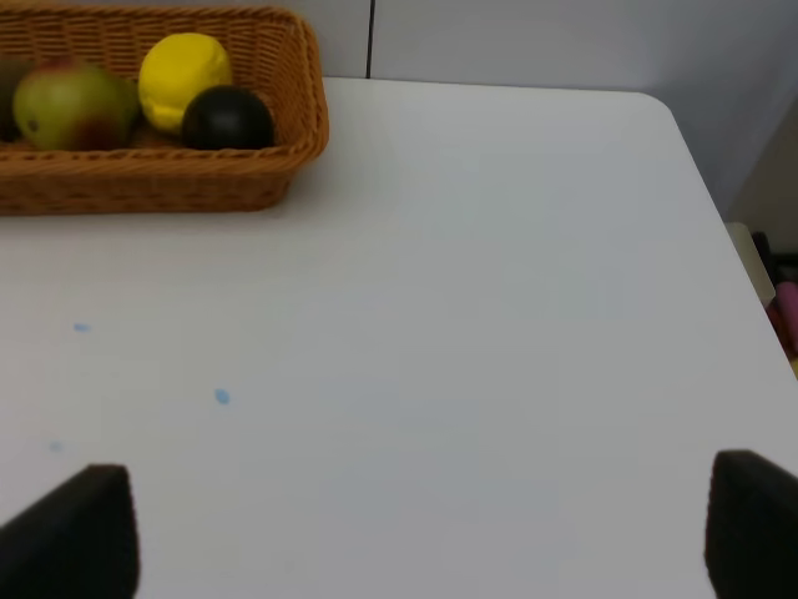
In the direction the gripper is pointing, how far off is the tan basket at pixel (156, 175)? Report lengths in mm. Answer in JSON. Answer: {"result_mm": 375}
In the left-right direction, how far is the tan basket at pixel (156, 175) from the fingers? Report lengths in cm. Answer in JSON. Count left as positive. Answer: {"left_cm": 15.6}
